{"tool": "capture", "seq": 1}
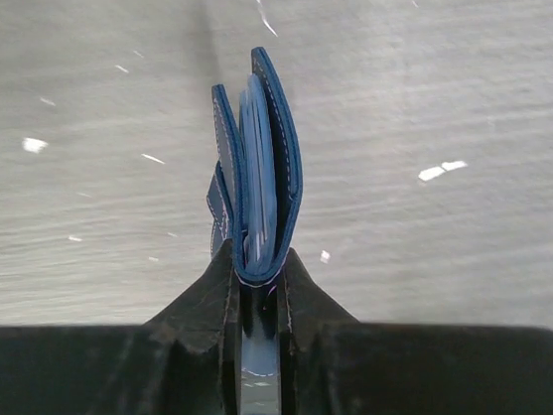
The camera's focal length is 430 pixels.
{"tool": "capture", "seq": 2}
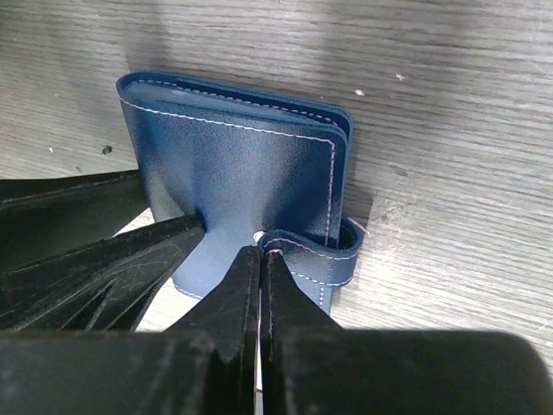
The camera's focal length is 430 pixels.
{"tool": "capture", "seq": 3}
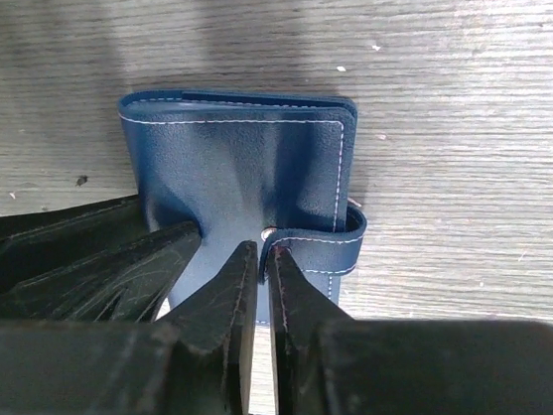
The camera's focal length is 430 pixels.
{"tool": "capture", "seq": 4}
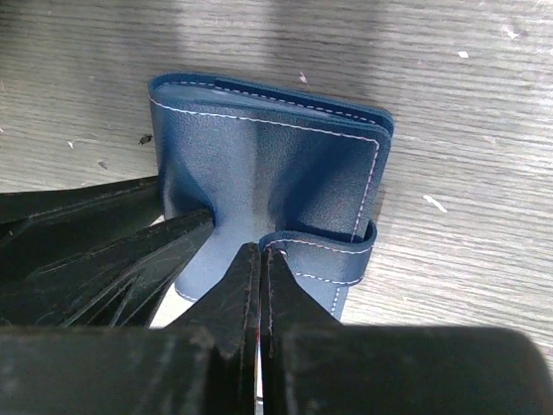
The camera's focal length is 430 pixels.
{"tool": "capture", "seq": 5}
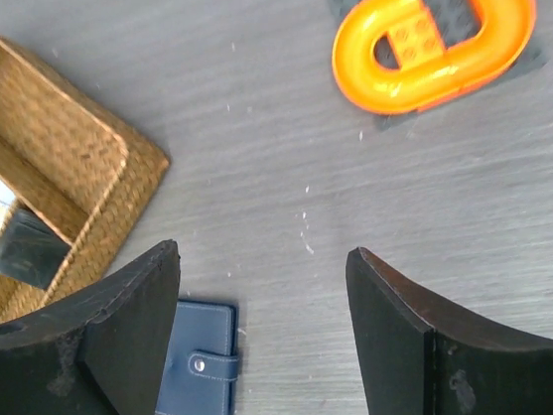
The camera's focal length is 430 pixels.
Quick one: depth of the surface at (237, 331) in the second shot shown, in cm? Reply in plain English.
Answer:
Depth: 7.5 cm.
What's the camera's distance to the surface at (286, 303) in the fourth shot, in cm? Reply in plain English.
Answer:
Estimated at 9.2 cm.
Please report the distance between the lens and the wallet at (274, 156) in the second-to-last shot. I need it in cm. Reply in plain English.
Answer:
Estimated at 13.7 cm.
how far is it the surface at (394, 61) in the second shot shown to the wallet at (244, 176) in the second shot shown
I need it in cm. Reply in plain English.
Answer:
~5.6 cm
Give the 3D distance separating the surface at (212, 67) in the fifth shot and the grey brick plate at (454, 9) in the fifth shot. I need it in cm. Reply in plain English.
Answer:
Best guess: 21.0 cm.
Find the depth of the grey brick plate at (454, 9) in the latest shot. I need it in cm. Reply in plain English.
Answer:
It's roughly 32.0 cm from the lens.
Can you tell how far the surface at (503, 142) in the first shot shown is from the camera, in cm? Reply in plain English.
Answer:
That's 25.2 cm.
